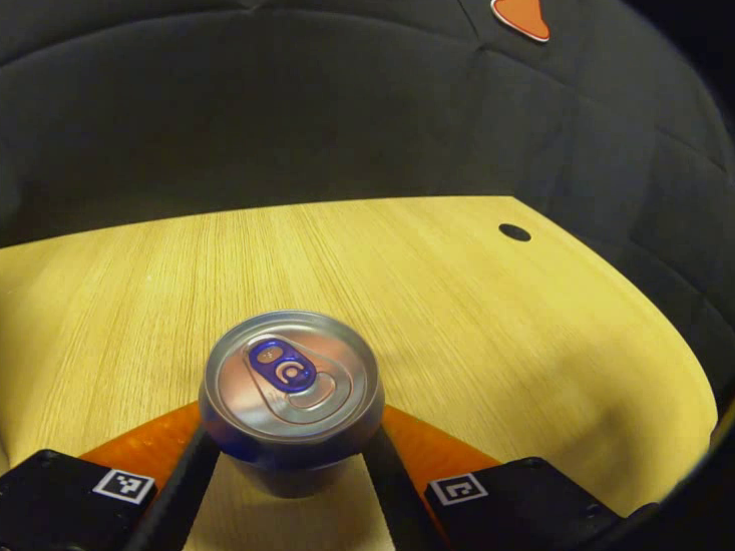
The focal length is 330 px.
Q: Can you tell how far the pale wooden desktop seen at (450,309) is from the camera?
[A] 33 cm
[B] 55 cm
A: [A] 33 cm
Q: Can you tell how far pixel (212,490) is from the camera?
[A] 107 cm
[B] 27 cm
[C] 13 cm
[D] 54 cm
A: [C] 13 cm
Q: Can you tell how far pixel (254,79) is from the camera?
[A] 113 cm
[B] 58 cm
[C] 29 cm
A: [C] 29 cm
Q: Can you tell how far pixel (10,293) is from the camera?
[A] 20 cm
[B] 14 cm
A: [A] 20 cm
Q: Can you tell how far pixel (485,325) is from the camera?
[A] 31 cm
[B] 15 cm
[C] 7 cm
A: [A] 31 cm
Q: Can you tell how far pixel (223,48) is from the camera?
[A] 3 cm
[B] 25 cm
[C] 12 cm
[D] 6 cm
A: [B] 25 cm
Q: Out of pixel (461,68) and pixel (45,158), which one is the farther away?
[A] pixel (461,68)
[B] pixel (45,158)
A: [A] pixel (461,68)
